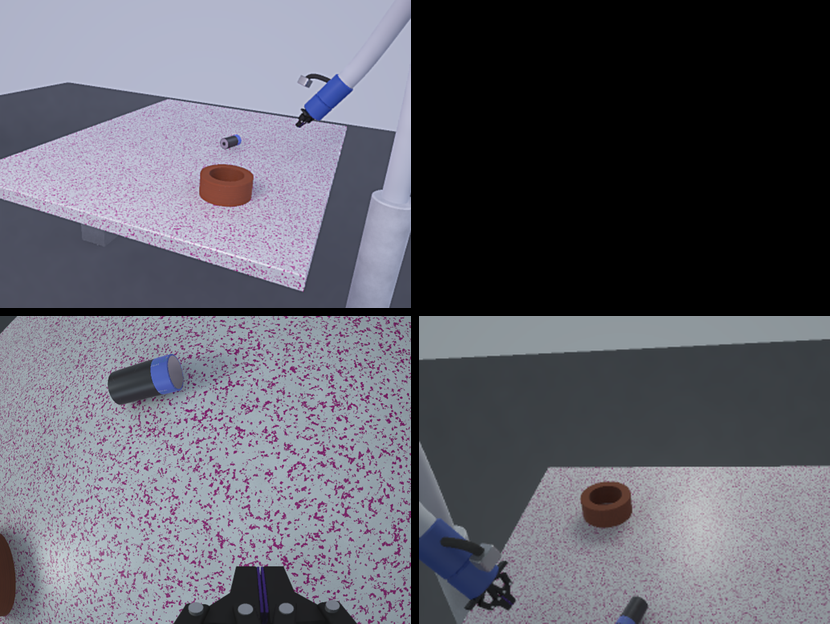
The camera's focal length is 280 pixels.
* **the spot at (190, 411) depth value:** 23.1 cm
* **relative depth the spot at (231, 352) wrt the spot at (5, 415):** -12.8 cm
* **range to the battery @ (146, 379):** 22.0 cm
